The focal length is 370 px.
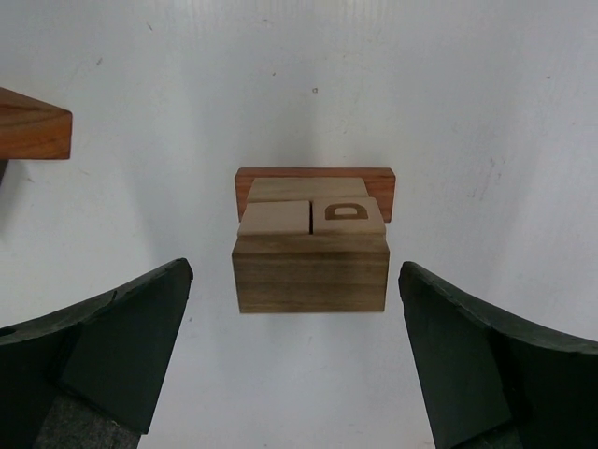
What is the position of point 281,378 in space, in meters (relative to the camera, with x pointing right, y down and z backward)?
(-0.020, 0.128, -0.300)

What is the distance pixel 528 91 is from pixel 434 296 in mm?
148

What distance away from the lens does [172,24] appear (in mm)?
179

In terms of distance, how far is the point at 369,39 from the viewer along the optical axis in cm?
18.2

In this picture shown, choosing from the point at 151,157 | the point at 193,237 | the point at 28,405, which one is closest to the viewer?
the point at 28,405

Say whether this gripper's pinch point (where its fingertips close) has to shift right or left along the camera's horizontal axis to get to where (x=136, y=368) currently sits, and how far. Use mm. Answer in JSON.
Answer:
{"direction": "left", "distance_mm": 44}

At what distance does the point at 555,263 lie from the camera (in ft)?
0.80

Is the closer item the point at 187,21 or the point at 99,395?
the point at 99,395

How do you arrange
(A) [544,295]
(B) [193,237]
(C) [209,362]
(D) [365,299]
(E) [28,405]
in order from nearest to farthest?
1. (E) [28,405]
2. (D) [365,299]
3. (B) [193,237]
4. (A) [544,295]
5. (C) [209,362]

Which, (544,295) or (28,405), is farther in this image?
(544,295)

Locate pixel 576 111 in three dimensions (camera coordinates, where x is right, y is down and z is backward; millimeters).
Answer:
(147, -60, -197)

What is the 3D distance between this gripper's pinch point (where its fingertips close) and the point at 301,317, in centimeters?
13.0

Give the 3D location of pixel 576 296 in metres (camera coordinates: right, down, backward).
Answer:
(0.191, 0.053, -0.257)

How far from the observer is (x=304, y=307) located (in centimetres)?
14.8

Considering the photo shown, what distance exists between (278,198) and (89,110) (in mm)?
119

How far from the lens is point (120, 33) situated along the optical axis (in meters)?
0.18

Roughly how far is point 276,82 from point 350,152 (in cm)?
5.6

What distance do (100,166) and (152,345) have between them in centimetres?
14.2

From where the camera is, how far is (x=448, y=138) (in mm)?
205

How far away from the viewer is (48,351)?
0.07 metres

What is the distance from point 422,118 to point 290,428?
289 mm

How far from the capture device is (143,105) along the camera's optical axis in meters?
0.20

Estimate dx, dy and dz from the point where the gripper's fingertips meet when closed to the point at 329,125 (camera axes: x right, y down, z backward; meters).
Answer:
(0.018, -0.071, -0.053)

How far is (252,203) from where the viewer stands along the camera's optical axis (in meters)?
0.17

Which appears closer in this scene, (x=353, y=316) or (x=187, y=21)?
(x=187, y=21)

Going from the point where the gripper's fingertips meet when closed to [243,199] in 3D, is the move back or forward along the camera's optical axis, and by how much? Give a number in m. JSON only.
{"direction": "forward", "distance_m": 0.060}

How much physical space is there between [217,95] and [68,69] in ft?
0.26
